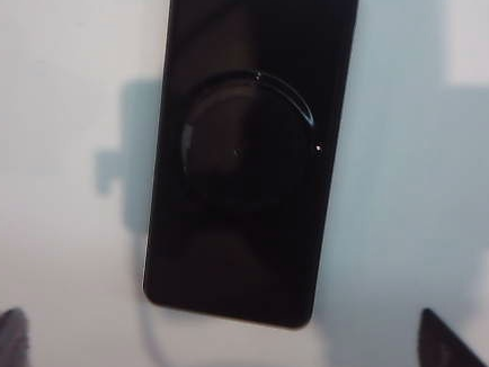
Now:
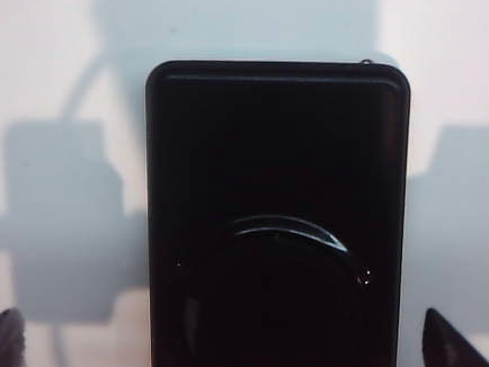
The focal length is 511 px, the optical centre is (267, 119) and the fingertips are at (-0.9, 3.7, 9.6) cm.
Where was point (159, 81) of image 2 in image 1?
out of view
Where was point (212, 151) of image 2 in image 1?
[214, 20]
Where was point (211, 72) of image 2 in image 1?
out of view
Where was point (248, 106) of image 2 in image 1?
out of view
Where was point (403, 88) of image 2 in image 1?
out of view
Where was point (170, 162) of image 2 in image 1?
[183, 26]
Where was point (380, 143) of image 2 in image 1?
[332, 28]
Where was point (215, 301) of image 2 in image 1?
[205, 130]
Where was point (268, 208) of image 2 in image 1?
[251, 66]
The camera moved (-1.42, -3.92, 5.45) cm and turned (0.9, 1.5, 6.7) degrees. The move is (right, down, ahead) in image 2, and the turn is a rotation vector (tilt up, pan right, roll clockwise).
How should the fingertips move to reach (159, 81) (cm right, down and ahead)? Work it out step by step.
Match in image 1: out of view, so can't triangulate
Depth: about 13.3 cm
Right of the camera = (x - centre x) * depth / focal length = (159 - 267) * 13.3 / 511 = -2.8 cm
Down from the camera = (y - centre y) * depth / focal length = (81 - 119) * 13.3 / 511 = -1.0 cm
From the fingertips = (right, down, depth) - fingertips = (-2.8, -1.0, 13.3) - (-0.9, 3.7, 9.6) = (-1.9, -4.7, 3.7) cm
Between the fingers? no
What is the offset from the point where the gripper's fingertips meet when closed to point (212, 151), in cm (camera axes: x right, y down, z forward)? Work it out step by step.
Match in image 1: (214, 20)
Lens distortion: small
Corrected for the turn = (214, 20) rotated by (-0.9, -1.5, -6.7) degrees = (190, 36)
Shift in y = 36 - 151 = -115 px
Pixels from centre = 36 - 119 = -83 px
Depth = (focal length * move down - pixels from centre * move ahead) / shift = (511 * (-3.92) - (-83) * 5.45) / (-115) = (-2003.12 - (-452.35)) / (-115) = -1550.77 / (-115) = 13.5 cm
Right of the camera = (x - centre x) * depth / focal length = (212 - 267) * 13.5 / 511 = -1.5 cm
Down from the camera = (y - centre y) * depth / focal length = (151 - 119) * 13.5 / 511 = 0.8 cm
From the fingertips = (right, down, depth) - fingertips = (-1.5, 0.8, 13.5) - (-0.9, 3.7, 9.6) = (-0.6, -2.9, 3.9) cm
Between the fingers? no
